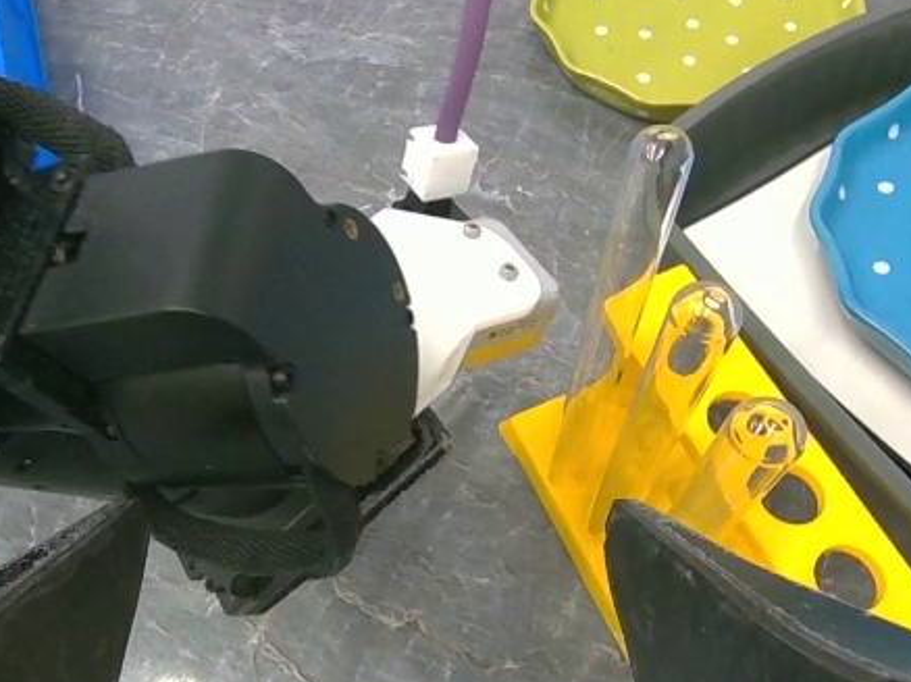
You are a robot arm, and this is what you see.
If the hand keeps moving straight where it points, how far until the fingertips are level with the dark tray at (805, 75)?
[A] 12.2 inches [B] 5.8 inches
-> [A]
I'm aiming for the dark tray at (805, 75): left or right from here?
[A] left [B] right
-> [B]
